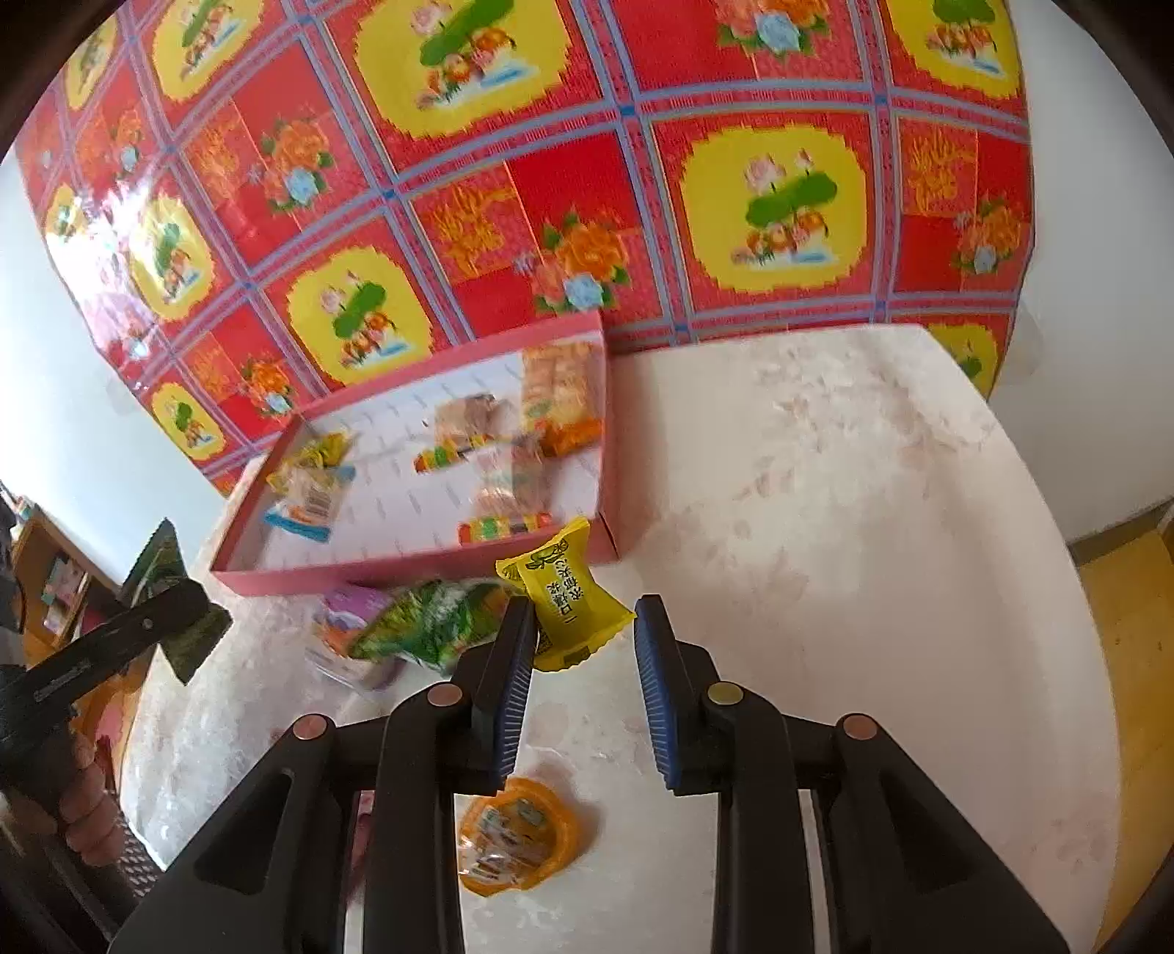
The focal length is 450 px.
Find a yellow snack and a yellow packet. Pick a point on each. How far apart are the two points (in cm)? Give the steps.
Yellow snack: pixel (519, 836), depth: about 11.3 cm
Yellow packet: pixel (580, 614), depth: about 12.5 cm
Gap in the image plane: about 7.8 cm
Depth gap = 12.5 - 11.3 = 1.2 cm
Straight-line distance = sqrt(gap in the image plane^2 + depth gap^2) = sqrt(7.8^2 + 1.2^2) = 7.9 cm
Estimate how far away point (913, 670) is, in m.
0.12
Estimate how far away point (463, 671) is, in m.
0.09
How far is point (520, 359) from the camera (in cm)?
30.4
